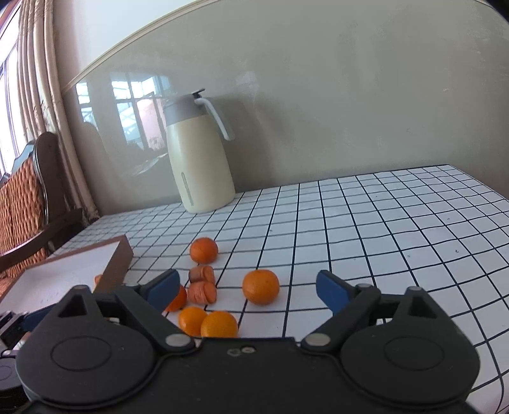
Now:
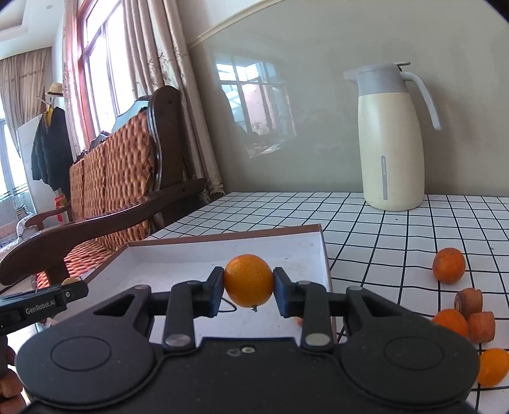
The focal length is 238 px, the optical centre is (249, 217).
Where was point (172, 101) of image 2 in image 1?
[51, 145]
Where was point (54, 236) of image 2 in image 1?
out of view
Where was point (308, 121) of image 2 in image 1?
[146, 149]
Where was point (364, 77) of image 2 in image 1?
[166, 111]
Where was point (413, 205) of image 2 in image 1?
[220, 205]
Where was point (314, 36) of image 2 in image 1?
[147, 75]
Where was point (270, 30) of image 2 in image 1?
[117, 74]
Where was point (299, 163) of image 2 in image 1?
[145, 184]
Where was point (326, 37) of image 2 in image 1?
[156, 74]
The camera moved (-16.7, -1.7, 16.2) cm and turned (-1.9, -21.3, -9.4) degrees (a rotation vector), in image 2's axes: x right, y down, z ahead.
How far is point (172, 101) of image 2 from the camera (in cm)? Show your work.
Match in image 1: (51, 145)
Lens distortion: too large to triangulate
Estimated depth ≈ 68.7 cm
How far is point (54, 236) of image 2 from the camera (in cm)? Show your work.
Match in image 1: out of view, so can't triangulate
Estimated depth ≈ 38.6 cm
